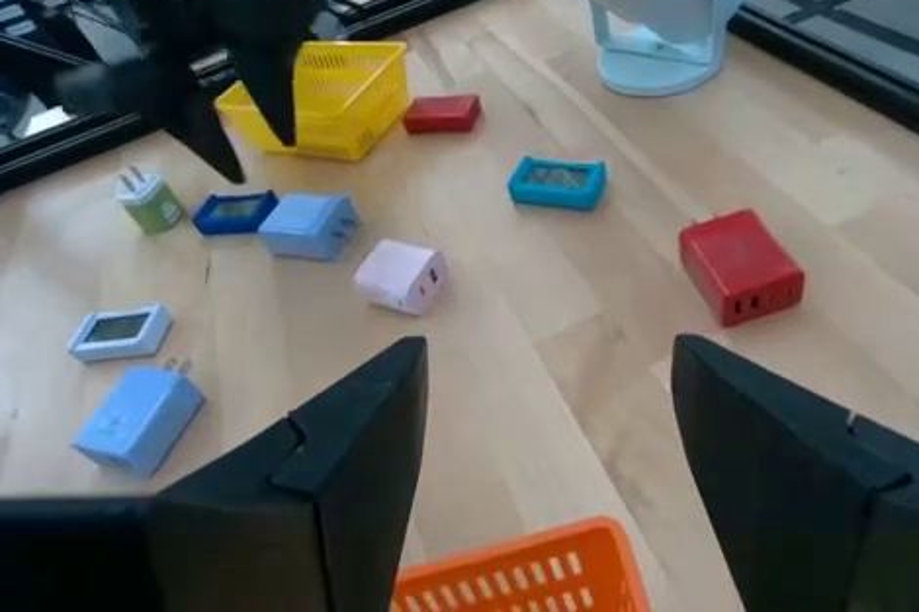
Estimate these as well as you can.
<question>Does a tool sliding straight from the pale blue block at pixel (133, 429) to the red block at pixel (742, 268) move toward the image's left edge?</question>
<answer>no</answer>
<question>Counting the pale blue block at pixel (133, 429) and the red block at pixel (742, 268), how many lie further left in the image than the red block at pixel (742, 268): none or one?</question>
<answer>one</answer>
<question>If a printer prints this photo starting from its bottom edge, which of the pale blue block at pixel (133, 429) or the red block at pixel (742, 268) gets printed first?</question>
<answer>the pale blue block</answer>
